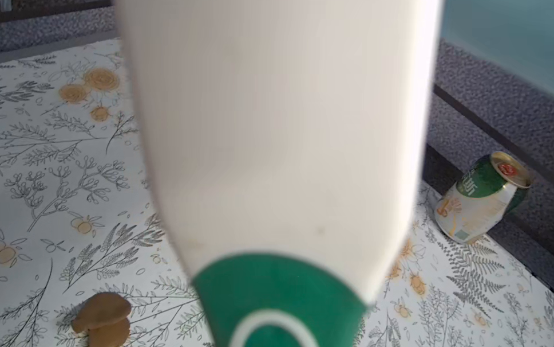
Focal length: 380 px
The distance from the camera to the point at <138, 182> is 0.393 m.
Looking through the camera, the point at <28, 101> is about 0.395 m away.
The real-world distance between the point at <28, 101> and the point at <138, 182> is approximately 0.141 m.
